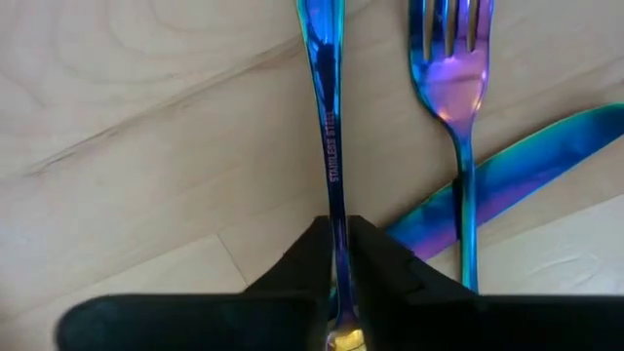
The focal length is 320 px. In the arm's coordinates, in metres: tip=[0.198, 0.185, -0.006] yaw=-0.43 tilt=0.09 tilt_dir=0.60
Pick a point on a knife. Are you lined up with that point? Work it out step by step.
Knife: at (517, 175)
Where the gripper would land: (340, 223)
Error right in the image ≈ 0.061 m
Error up in the image ≈ 0.019 m
Image right, in the arm's axes = (cos(yaw), sin(yaw)) = (cos(-0.43), sin(-0.43)) = (0.909, -0.417)
Image up, in the arm's axes = (-sin(yaw), cos(yaw)) = (0.417, 0.909)
Move = error right × image right + error up × image up = 0.061 × (0.909, -0.417) + 0.019 × (0.417, 0.909) = (0.063, -0.008) m
Goal = tip + move = (0.198, 0.185) + (0.063, -0.008) = (0.261, 0.177) m
Distance to move = √(0.063² + (-0.008)²) = 0.064 m
Lined up (within 0.02 m)? 0.064 ≥ 0.02, so no
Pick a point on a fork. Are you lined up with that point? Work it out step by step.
Fork: at (454, 78)
Where the gripper would land: (340, 223)
Error right in the image ≈ 0.035 m
Error up in the image ≈ 0.051 m
Image right, in the arm's axes = (cos(yaw), sin(yaw)) = (cos(-0.43), sin(-0.43)) = (0.909, -0.417)
Image up, in the arm's axes = (-sin(yaw), cos(yaw)) = (0.417, 0.909)
Move = error right × image right + error up × image up = 0.035 × (0.909, -0.417) + 0.051 × (0.417, 0.909) = (0.053, 0.032) m
Goal = tip + move = (0.198, 0.185) + (0.053, 0.032) = (0.251, 0.217) m
Distance to move = √(0.053² + 0.032²) = 0.062 m
Lined up (within 0.02 m)? 0.062 ≥ 0.02, so no
